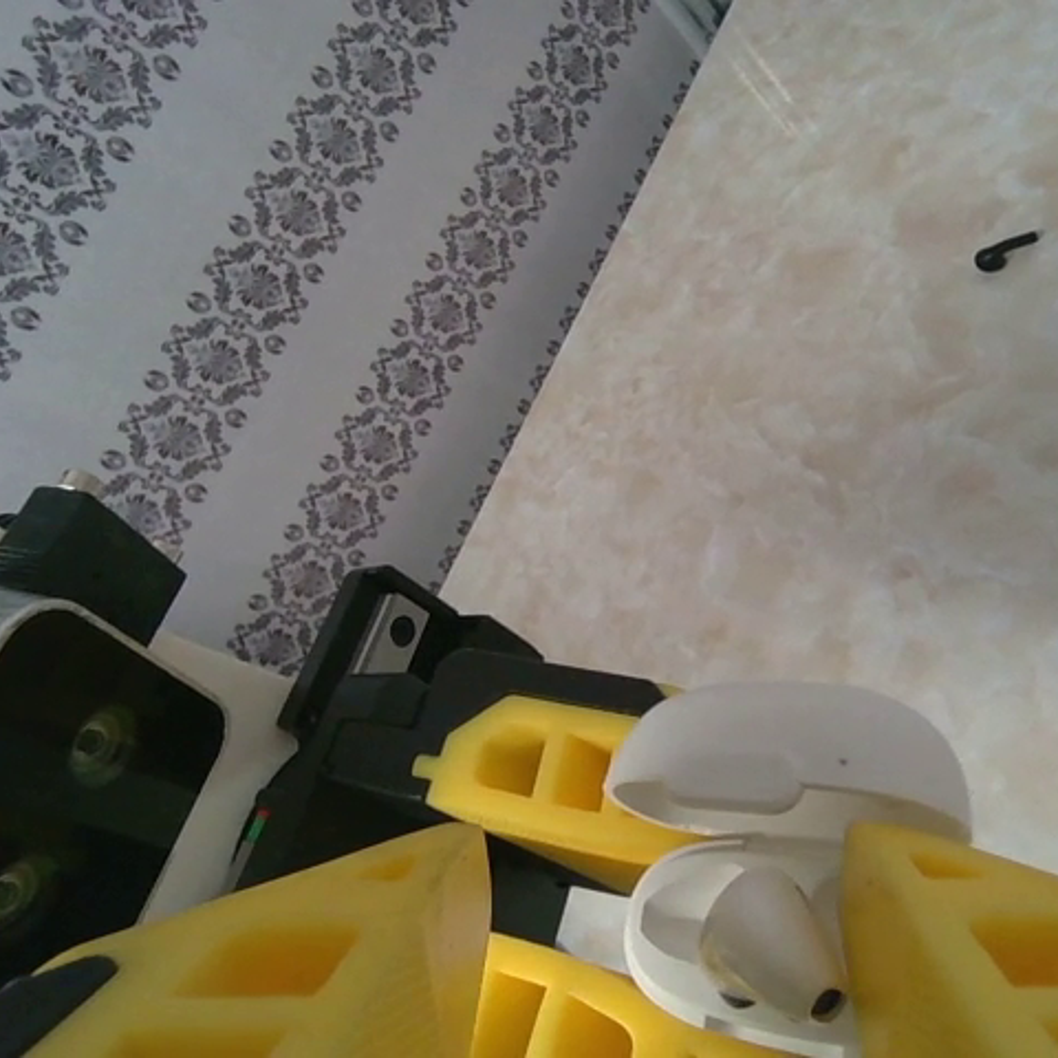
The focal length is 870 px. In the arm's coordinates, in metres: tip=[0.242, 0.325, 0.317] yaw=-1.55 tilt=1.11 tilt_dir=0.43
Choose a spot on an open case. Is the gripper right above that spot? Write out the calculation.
Open case: pixel (792, 761)
Going straight down, the gripper lands at: (704, 873)
Gap right in the picture ≈ 0.015 m
Gap up in the picture ≈ 0.010 m
Picture right, in the arm's axes = (cos(yaw), sin(yaw)) = (cos(-1.55), sin(-1.55)) = (0.021, -1.000)
Picture up, in the arm's axes = (-sin(yaw), cos(yaw)) = (1.000, 0.021)
Move = gap right × picture right + gap up × picture up = 0.015 × (0.021, -1.000) + 0.010 × (1.000, 0.021) = (0.010, -0.015) m
New position = tip + move = (0.242, 0.325) + (0.010, -0.015) = (0.252, 0.310) m
Distance to move = √(0.010² + (-0.015)²) = 0.018 m
Lined up (within 0.02 m)? 0.018 < 0.02, so yes
